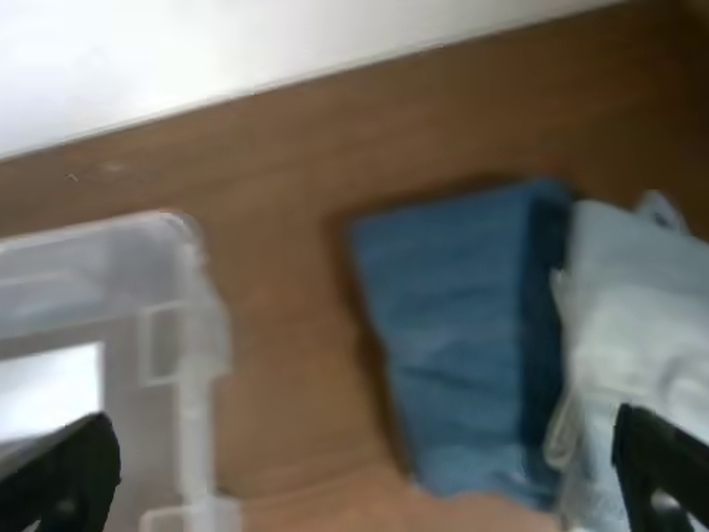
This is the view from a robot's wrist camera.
Query: If someone looks at this photo as it is, which side, right or left, should they search for the pale grey cloth @ (675, 355)?
A: right
B: left
Result: A: right
Query: Of the left or right border of the picture, which does the pale grey cloth @ (675, 355) sit away from?
A: right
B: left
Result: B: left
